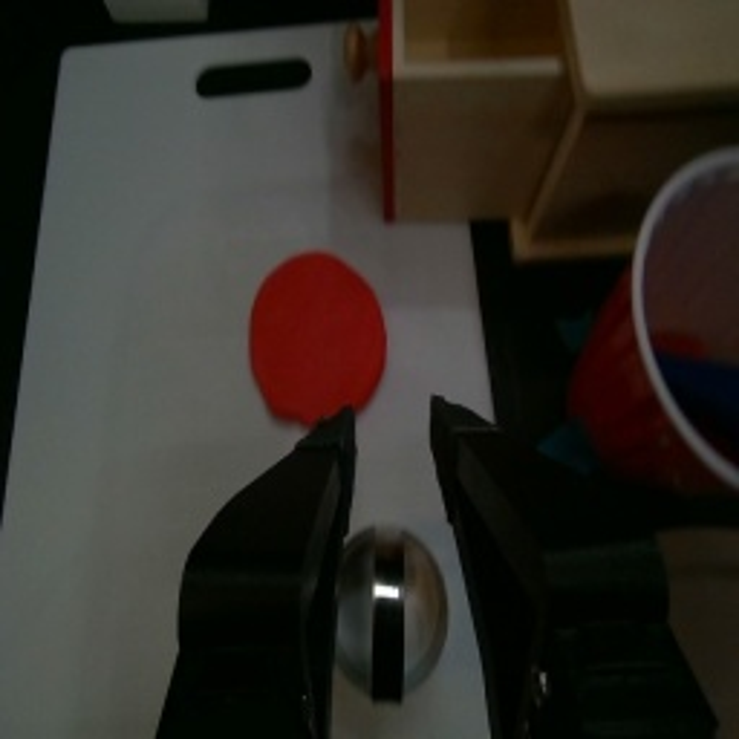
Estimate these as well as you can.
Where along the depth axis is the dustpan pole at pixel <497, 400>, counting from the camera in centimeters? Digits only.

dustpan pole not found

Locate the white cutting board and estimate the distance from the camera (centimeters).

<145, 347>, 27.3 cm

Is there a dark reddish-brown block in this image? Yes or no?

no

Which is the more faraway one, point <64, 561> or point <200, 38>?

point <200, 38>

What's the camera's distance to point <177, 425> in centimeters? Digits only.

26.1

